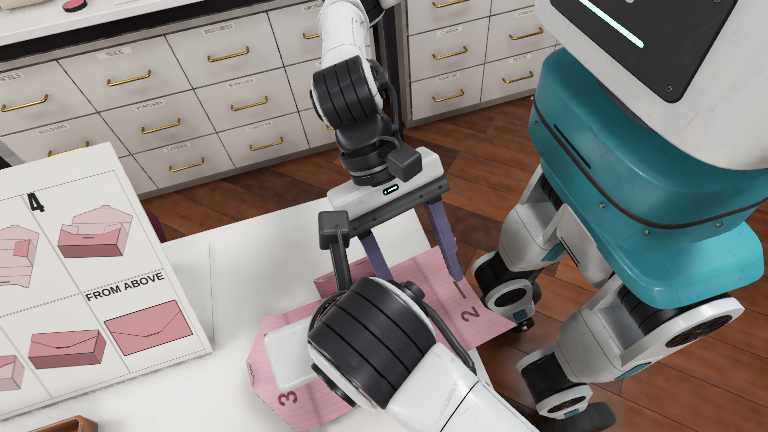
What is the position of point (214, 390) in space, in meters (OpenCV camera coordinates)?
(-0.223, 0.230, 0.543)

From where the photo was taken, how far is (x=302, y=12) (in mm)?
1462

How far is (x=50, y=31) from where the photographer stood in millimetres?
1229

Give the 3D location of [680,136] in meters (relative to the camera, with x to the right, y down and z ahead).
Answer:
(0.246, -0.066, 0.342)

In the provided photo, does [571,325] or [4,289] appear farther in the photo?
[571,325]

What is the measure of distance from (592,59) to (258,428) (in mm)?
564

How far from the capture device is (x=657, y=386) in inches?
49.60

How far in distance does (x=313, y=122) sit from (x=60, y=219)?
1422mm

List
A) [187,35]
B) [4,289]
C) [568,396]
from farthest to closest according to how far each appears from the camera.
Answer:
[187,35] > [568,396] > [4,289]

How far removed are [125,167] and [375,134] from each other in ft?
5.59

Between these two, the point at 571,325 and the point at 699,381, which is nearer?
the point at 571,325

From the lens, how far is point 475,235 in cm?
165.3

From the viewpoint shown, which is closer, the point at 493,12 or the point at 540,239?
the point at 540,239

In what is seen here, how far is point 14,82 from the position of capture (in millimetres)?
1368

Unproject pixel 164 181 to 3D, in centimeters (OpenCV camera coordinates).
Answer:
(-98.0, -15.4, 184.0)

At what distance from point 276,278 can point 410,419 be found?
1.510 feet

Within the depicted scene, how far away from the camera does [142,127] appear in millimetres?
1613

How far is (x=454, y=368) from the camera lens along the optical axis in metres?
0.22

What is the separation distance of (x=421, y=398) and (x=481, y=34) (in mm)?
1788

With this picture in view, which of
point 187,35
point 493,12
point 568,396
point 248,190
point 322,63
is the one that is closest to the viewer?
point 322,63

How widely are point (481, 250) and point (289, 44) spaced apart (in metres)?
1.07

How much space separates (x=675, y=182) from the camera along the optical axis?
400mm

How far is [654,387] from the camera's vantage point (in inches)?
49.56
